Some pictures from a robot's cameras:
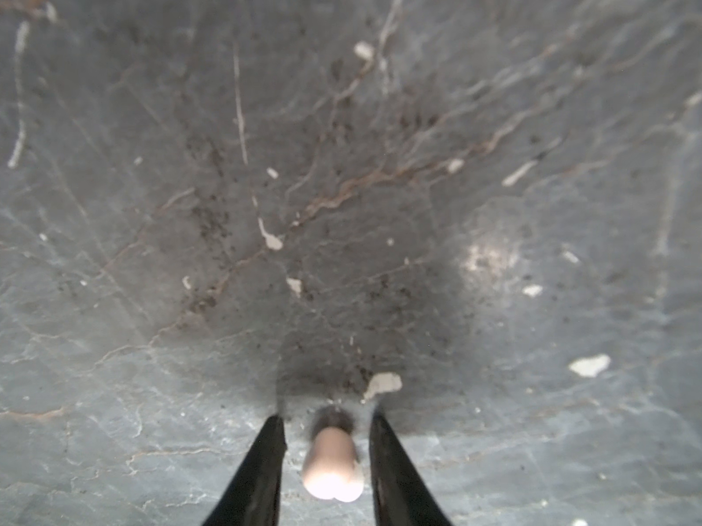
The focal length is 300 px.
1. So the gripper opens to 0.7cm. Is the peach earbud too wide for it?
Yes
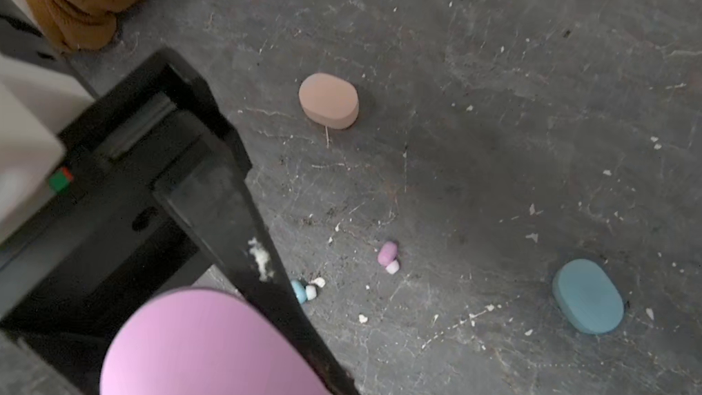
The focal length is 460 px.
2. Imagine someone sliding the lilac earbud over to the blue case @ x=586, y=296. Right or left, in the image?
Right
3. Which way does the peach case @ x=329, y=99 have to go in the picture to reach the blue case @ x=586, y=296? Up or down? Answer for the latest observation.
Down
